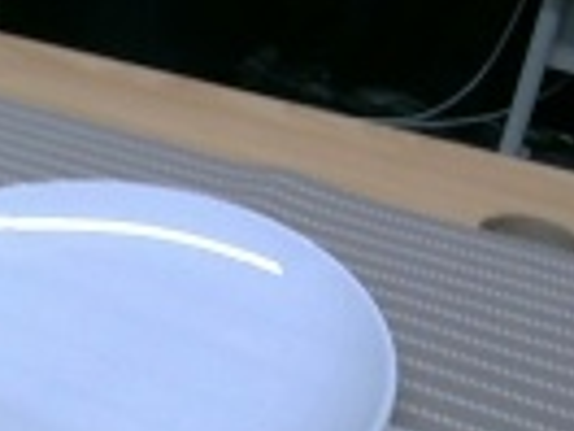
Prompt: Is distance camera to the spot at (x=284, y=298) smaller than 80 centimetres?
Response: yes

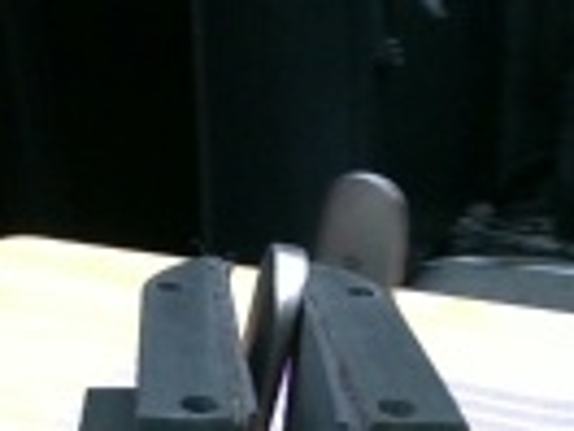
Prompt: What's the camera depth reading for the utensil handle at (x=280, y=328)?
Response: roughly 10.2 centimetres

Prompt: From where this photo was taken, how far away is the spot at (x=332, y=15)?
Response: roughly 151.3 centimetres

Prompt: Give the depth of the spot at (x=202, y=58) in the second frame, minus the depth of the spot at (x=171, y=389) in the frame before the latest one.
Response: 115.2 centimetres

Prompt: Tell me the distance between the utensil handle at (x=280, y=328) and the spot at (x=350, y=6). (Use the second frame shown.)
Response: roughly 144.1 centimetres

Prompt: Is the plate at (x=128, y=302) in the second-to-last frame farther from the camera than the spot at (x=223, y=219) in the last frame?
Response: no

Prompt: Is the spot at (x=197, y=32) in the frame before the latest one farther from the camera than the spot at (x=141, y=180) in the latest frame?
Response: yes

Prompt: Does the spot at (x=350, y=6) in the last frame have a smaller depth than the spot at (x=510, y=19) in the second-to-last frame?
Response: yes

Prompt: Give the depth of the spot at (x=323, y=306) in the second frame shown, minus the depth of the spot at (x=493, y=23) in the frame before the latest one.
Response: -192.4 centimetres

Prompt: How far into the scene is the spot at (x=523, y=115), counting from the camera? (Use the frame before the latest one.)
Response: roughly 181.4 centimetres

